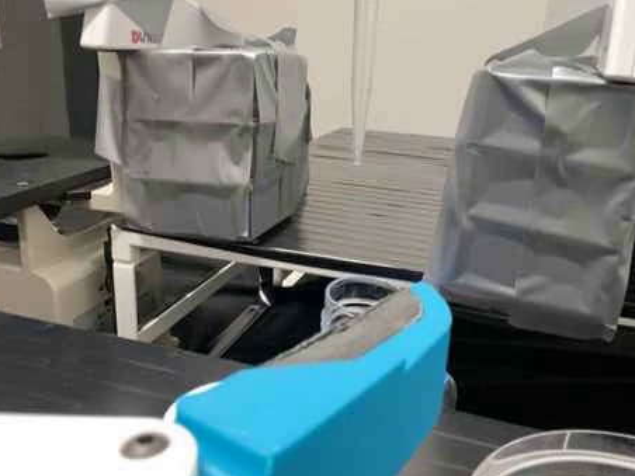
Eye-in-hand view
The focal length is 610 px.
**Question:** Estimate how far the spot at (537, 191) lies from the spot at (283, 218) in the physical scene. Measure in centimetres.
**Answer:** 18.4 cm

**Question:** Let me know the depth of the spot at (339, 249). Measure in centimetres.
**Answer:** 38.1 cm

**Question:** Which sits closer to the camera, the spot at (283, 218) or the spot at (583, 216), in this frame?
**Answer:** the spot at (583, 216)

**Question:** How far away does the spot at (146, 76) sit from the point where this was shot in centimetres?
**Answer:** 36.4 cm

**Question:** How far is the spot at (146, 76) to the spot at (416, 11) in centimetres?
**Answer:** 63.9 cm

